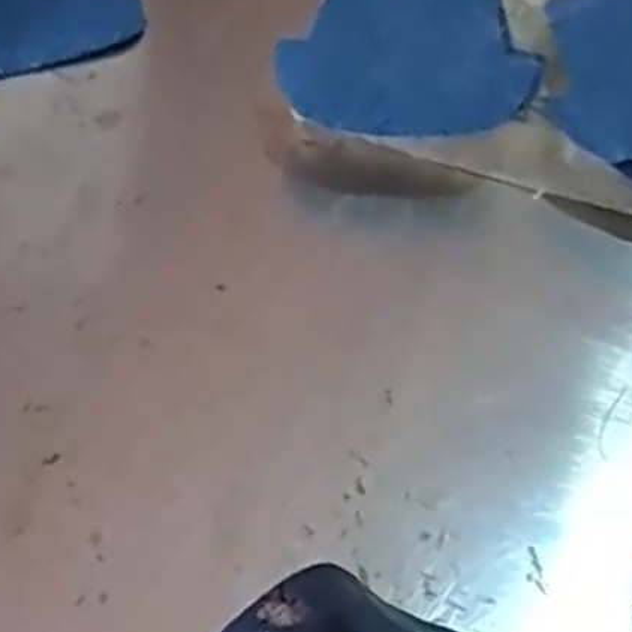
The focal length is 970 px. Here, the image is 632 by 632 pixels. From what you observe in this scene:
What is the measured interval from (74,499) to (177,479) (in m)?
0.041

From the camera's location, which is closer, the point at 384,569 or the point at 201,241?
the point at 384,569

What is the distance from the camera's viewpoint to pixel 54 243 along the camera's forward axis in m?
0.474

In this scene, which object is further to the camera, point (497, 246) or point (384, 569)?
point (497, 246)

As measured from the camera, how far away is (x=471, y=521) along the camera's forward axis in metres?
0.376

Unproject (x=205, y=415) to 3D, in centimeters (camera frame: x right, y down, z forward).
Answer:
(-4.6, 4.2, 40.9)

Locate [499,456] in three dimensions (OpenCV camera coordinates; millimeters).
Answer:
(75, 57, 393)

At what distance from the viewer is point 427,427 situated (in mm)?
402

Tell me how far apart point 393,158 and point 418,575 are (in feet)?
0.774

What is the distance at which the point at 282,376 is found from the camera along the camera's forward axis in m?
0.418

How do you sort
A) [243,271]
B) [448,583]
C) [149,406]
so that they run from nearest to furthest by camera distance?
[448,583]
[149,406]
[243,271]

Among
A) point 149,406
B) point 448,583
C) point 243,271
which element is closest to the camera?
point 448,583

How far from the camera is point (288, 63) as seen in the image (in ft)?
1.612

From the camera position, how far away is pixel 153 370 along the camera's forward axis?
0.427 meters

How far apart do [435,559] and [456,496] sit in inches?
1.13

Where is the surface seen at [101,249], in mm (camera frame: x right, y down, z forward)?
(-104, -32, 471)

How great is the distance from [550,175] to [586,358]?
0.339 feet

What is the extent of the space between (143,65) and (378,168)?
15.9 cm

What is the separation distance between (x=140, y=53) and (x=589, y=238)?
28.3 centimetres

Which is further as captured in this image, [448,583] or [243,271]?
[243,271]

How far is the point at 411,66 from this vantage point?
18.96 inches

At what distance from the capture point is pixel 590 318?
1.456 feet

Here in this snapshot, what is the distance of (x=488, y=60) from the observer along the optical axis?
48.4cm
